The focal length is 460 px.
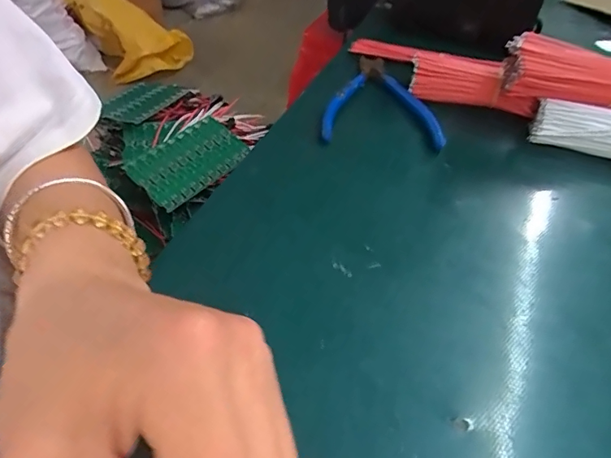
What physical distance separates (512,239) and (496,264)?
2.9cm

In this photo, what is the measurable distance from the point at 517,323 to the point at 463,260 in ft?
0.163

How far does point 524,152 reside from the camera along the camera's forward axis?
0.370 metres

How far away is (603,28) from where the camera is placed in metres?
0.601

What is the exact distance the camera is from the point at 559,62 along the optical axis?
34.9 centimetres

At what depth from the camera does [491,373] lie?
22.8cm

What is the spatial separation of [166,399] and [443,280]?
0.205 metres

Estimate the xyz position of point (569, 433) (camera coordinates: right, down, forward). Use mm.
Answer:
(123, 95, 214)

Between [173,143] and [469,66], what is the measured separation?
0.379 meters

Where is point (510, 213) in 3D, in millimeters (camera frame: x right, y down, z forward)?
(143, -11, 320)

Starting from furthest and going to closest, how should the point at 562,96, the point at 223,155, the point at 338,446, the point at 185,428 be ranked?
1. the point at 223,155
2. the point at 562,96
3. the point at 338,446
4. the point at 185,428

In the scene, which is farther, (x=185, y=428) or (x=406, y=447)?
(x=406, y=447)

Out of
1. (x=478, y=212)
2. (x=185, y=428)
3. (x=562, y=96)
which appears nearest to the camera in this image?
(x=185, y=428)

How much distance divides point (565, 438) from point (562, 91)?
257mm

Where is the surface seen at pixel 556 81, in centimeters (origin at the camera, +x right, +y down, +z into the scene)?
(18.9, -11.1, 34.5)

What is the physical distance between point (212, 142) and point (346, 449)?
0.480 metres

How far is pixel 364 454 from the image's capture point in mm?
196

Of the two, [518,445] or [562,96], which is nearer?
[518,445]

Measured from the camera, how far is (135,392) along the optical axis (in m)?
0.106

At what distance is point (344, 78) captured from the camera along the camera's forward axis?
41.3cm

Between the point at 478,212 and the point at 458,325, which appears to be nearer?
the point at 458,325

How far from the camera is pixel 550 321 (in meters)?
0.252

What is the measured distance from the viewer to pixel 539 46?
35.0 cm
